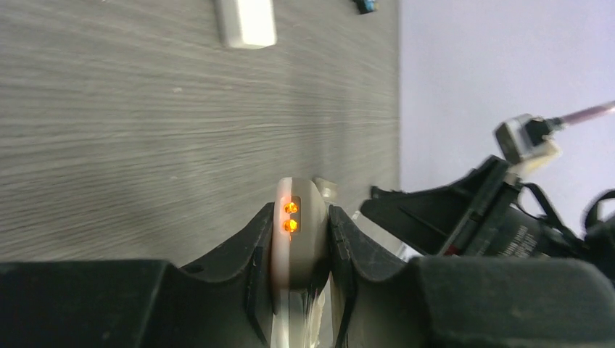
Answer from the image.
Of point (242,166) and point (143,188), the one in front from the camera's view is point (143,188).
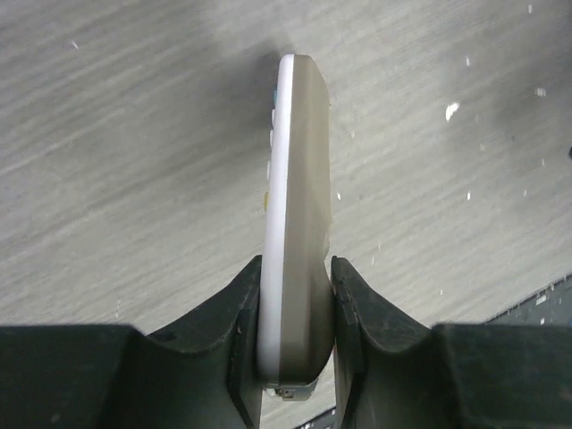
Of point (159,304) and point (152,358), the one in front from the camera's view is point (152,358).
